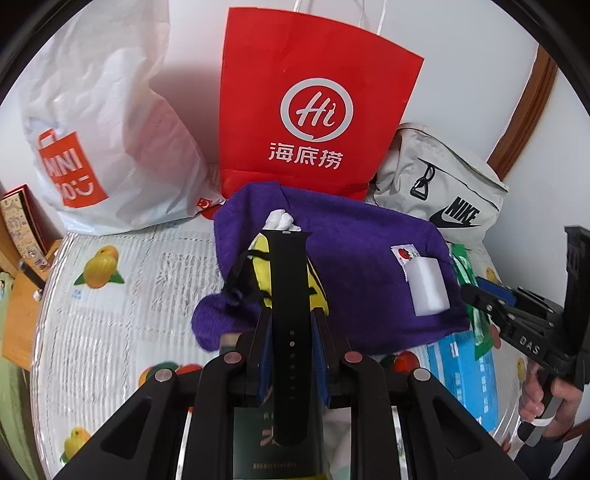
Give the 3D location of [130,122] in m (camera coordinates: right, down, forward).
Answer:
(-0.138, -0.115, 0.133)

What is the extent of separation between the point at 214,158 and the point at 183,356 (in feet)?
0.950

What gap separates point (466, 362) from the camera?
0.185 meters

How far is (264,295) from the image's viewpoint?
0.694ft

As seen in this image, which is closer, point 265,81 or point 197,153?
point 265,81

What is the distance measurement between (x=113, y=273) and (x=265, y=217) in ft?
0.719

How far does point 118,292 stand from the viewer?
0.211 m

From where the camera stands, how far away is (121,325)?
0.628ft

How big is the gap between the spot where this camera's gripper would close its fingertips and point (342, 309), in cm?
14.4

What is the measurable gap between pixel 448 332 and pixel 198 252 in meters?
0.329

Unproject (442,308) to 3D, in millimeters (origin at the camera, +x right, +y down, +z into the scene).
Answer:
(208, 71, 255)

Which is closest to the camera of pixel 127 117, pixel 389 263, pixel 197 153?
pixel 127 117

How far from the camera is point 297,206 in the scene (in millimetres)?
321

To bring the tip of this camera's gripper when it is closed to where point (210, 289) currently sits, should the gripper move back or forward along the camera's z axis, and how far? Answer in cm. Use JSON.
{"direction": "forward", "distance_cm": 11.3}

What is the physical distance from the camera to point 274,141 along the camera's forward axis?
25.5 centimetres

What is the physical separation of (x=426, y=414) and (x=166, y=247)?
0.299 metres

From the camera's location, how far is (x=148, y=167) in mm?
182

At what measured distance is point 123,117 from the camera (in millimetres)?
123

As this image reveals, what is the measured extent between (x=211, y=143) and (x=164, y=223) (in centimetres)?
16.3

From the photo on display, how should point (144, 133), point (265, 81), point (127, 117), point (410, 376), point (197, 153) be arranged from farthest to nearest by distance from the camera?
point (197, 153) → point (265, 81) → point (144, 133) → point (127, 117) → point (410, 376)

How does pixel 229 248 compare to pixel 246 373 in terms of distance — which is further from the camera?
pixel 229 248

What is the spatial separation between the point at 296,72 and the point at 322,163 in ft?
0.427

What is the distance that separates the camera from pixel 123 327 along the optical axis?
0.191 meters

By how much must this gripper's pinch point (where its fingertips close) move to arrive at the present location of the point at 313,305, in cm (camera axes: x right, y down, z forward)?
(2.3, 1.5, 9.3)

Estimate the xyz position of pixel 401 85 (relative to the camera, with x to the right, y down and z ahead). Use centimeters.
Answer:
(13.1, -20.3, 18.8)

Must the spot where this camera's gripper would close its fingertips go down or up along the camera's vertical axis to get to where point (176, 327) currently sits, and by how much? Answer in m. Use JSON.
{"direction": "down", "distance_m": 0.041}

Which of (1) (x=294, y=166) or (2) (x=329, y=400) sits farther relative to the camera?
(1) (x=294, y=166)
